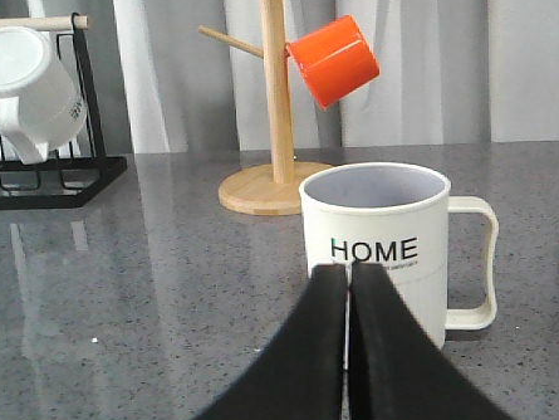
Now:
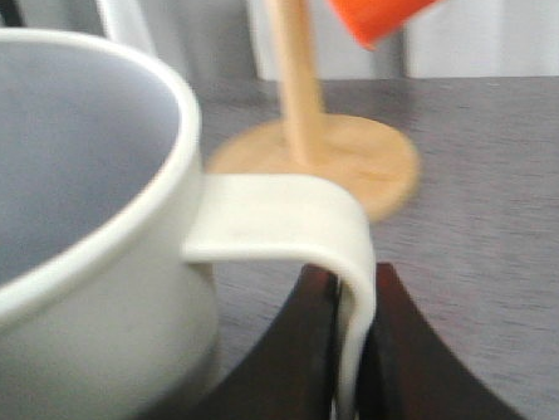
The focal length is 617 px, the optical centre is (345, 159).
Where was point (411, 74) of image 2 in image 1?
[344, 144]
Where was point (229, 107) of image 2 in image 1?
[220, 163]
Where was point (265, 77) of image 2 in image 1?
[241, 148]
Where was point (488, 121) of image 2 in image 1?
hidden
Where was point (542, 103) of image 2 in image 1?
[429, 156]
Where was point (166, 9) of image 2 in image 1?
[176, 102]
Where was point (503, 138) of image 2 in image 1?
hidden
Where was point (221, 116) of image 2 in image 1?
[216, 168]
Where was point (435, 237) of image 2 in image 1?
hidden
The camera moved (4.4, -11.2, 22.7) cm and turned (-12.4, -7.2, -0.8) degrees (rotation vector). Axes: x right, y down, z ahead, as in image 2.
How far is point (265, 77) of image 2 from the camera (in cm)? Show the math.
Match in image 1: (241, 148)
Lens distortion: small
Corrected for the turn = (241, 148) rotated by (12.4, 7.2, 0.8) degrees = (319, 12)
Parallax in y = 12 - 77 = -65 px
Pixels from centre = 12 - 159 = -147 px
Depth = (focal length * move down - pixels from centre * move ahead) / parallax = (617 * (-11.2) - (-147) * 22.7) / (-65) = (-6910.4 - (-3336.9)) / (-65) = -3573.5 / (-65) = 55.0 cm
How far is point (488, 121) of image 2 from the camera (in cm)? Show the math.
Match in image 1: hidden, so can't triangulate
Depth by eye ≈ 43.8 cm
